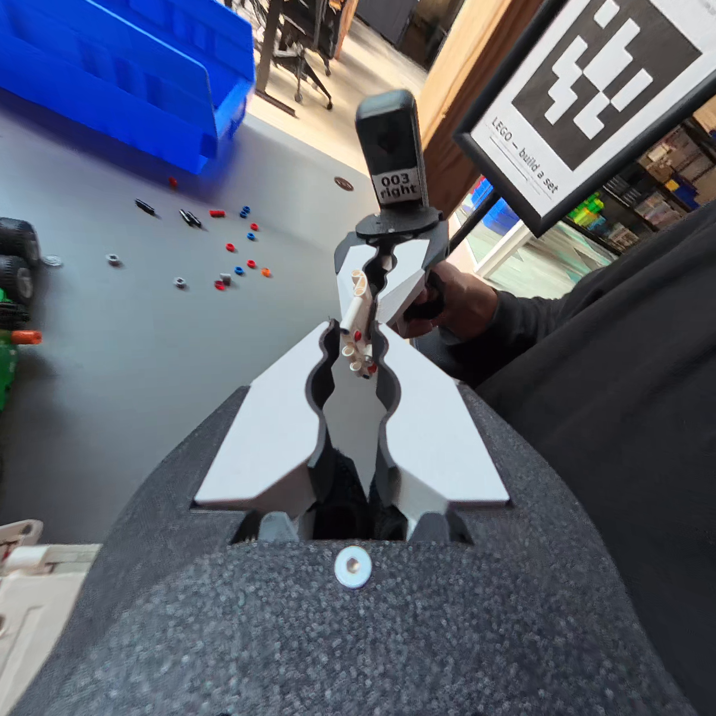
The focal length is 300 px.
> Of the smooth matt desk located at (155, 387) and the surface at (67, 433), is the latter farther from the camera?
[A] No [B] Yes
A
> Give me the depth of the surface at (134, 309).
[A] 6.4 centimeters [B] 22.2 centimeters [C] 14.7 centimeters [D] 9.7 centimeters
B
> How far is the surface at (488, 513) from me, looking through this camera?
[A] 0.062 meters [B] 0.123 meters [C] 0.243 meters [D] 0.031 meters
A
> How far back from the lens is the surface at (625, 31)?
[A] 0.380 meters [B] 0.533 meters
A
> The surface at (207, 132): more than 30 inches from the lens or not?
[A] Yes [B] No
B
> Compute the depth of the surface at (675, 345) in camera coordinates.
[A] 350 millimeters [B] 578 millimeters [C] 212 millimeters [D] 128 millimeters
C
